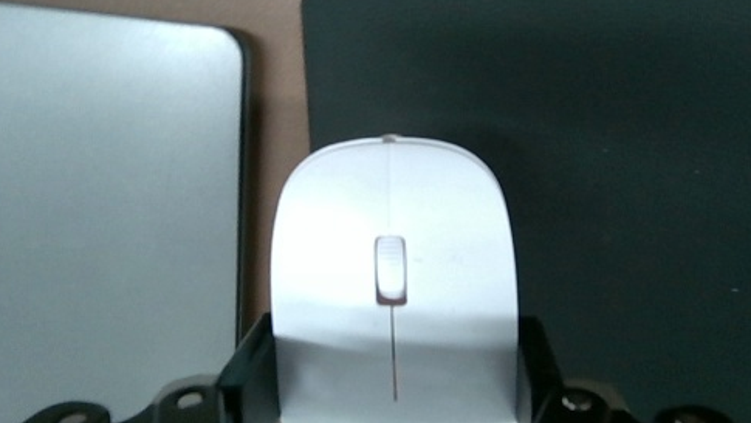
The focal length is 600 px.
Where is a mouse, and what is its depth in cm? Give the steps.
Location: (395, 282)
Endpoints: (273, 319), (516, 319)
Size in pixels = 516 − 273 = 243 px
Physical size ≈ 5.5 cm
Distance = focal length × physical size ÷ size in pixels = 600 × 5.5 ÷ 243 = 13.6 cm
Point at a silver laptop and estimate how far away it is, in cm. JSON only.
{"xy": [89, 130], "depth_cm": 19.2}
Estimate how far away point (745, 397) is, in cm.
21.1
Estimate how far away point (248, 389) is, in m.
0.124
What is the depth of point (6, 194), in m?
0.199
